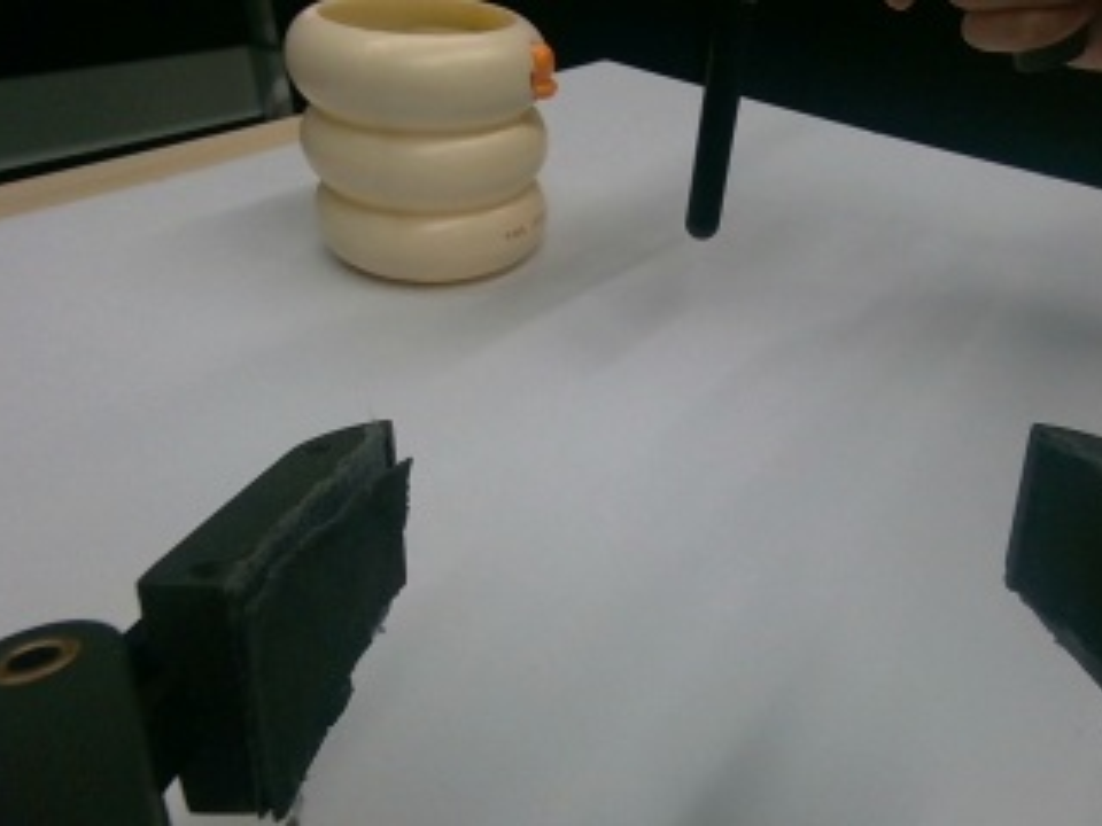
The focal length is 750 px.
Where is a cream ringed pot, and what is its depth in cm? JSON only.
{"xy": [418, 73], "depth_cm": 26.8}
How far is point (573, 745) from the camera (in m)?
0.173
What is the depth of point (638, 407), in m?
0.274
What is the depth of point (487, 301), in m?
0.320
